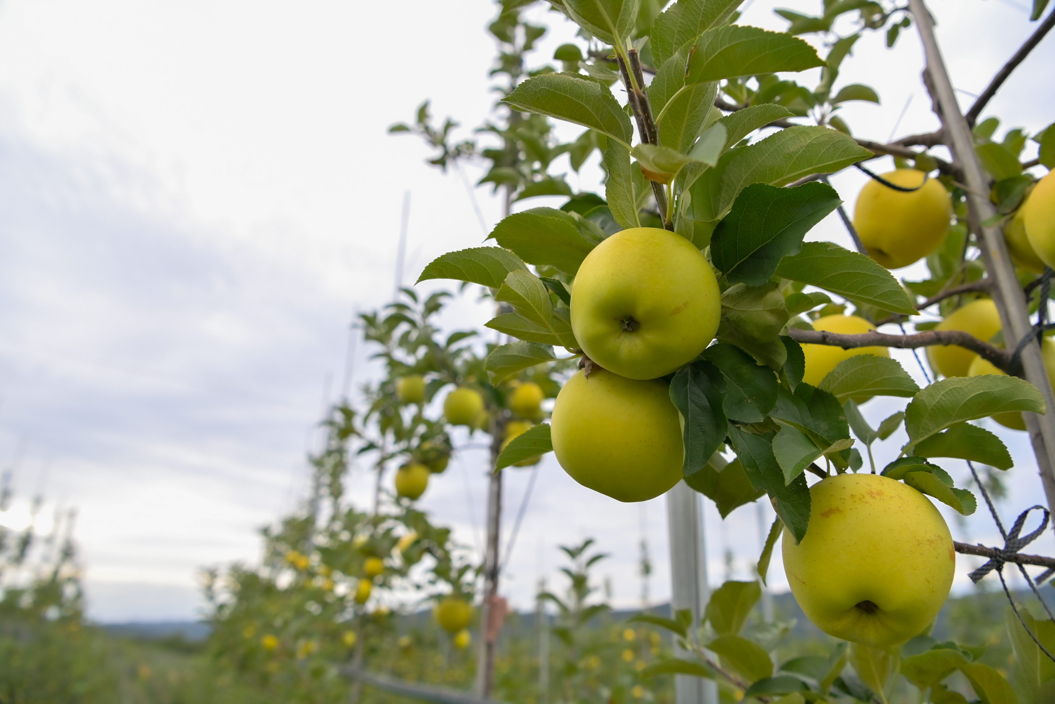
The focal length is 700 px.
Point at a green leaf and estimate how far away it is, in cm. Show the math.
Position in the image: (788, 158)
Edge pixels: (693, 194), (851, 139)
Span in the image = sqrt((851 - 693)^2 + (194 - 139)^2) = 167 px
Real span ≈ 8.2 cm
Depth = focal length * real span / span in the image = 700 * 8.2 / 167 = 34.4 cm
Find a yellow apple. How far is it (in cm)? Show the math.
Position in the image: (869, 560)
Edge pixels: (844, 474), (895, 643)
Span in the image = sqrt((895 - 844)^2 + (643 - 474)^2) = 177 px
Real span ≈ 8.5 cm
Depth = focal length * real span / span in the image = 700 * 8.5 / 177 = 33.6 cm
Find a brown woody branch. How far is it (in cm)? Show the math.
Position in the image: (906, 342)
Edge pixels: (788, 333), (1010, 352)
Span in the image = sqrt((1010 - 788)^2 + (352 - 333)^2) = 223 px
Real span ≈ 13.5 cm
Depth = focal length * real span / span in the image = 700 * 13.5 / 223 = 42.4 cm
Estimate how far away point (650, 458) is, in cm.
36.1
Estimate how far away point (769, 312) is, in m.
0.344
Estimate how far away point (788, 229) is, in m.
0.333
